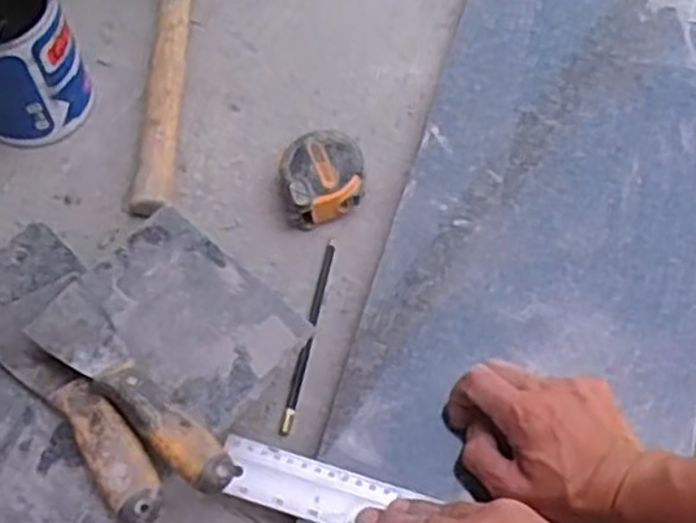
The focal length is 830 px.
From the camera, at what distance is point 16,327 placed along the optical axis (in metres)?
0.561

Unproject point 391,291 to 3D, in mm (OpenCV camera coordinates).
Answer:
(34, 23, 654)

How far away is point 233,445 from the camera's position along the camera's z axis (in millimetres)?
590

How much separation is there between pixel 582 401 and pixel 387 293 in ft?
0.561

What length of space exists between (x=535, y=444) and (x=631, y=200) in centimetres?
26.0

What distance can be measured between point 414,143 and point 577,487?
13.63 inches

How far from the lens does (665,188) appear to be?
0.705 meters

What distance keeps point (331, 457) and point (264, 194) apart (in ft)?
0.802

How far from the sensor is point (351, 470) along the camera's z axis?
59.2 centimetres

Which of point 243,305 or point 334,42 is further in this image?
point 334,42

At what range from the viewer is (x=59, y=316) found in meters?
0.554

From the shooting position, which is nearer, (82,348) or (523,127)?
(82,348)

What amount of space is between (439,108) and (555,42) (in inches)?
5.49

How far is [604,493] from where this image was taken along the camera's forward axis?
21.12 inches

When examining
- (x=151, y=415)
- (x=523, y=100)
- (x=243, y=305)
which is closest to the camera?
(x=151, y=415)

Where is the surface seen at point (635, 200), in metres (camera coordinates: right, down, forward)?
(0.244, -0.052, 0.700)

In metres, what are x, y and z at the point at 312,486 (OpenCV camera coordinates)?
(-0.025, 0.155, 0.581)

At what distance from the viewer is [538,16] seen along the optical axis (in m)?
0.797

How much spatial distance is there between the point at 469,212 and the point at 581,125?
0.144 metres

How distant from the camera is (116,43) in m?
0.795

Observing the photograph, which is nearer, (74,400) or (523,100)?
(74,400)

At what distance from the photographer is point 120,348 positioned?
56.2 cm

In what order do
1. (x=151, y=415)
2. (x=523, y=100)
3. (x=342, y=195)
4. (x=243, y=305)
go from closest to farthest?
(x=151, y=415), (x=243, y=305), (x=342, y=195), (x=523, y=100)
